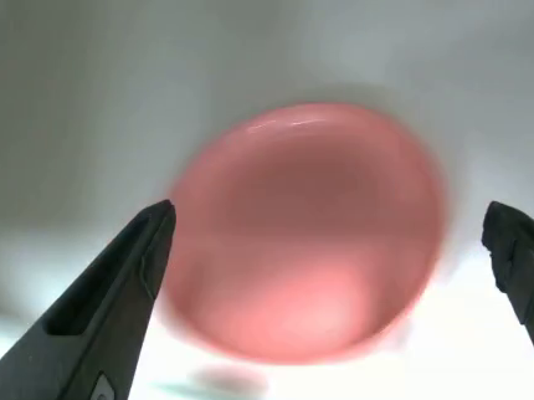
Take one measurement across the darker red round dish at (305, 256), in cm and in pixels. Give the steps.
True size ≈ 14.4 cm
Edge pixels: (299, 364), (314, 104)
Apparent size = √((314 − 299)² + (364 − 104)²) = 260 px
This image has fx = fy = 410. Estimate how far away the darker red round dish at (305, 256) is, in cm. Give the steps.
Distance = focal length × true size / apparent size = 410 × 14.4 / 260 = 22.7 cm
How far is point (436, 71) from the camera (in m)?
0.239
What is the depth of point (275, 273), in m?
0.213
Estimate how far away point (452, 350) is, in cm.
17.9
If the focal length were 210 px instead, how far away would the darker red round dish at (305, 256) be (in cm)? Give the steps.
Distance = focal length × true size / apparent size = 210 × 14.4 / 260 = 11.6 cm
